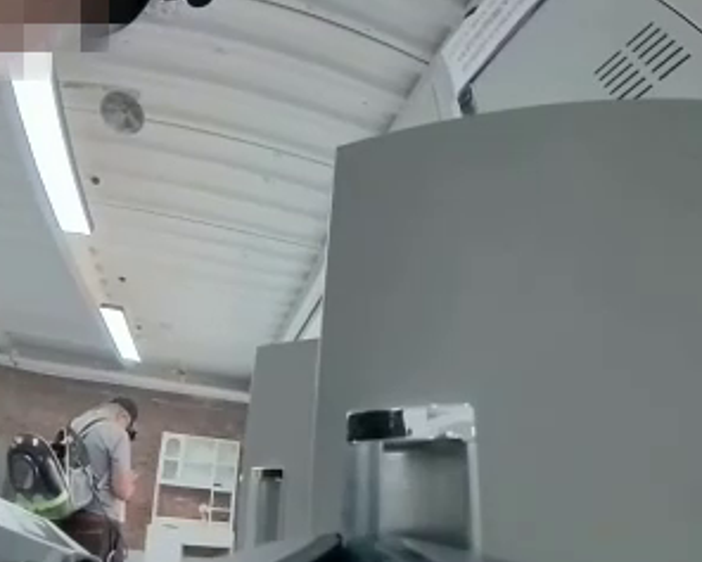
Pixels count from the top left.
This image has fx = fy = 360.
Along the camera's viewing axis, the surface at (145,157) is 7 ft out.
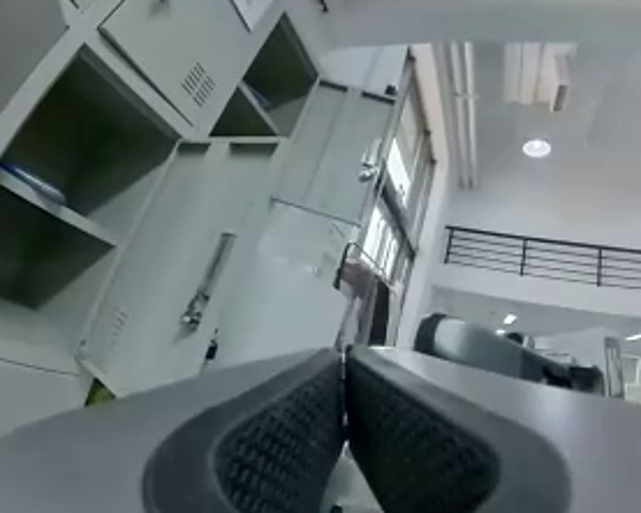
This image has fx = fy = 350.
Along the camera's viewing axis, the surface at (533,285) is 18 ft out.
